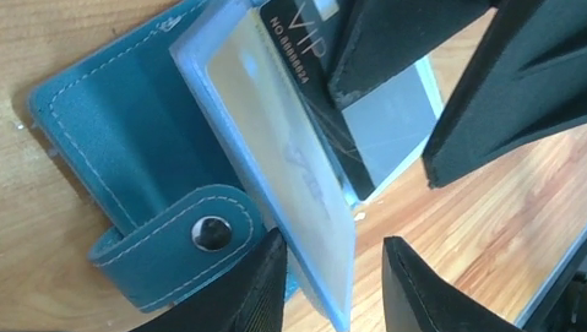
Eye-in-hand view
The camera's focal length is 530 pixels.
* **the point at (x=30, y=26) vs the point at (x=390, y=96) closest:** The point at (x=30, y=26)
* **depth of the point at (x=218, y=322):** 8.6cm
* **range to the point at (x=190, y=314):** 9.1cm
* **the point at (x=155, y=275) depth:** 13.4cm
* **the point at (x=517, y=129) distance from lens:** 15.0cm
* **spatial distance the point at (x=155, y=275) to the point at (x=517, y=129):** 10.8cm
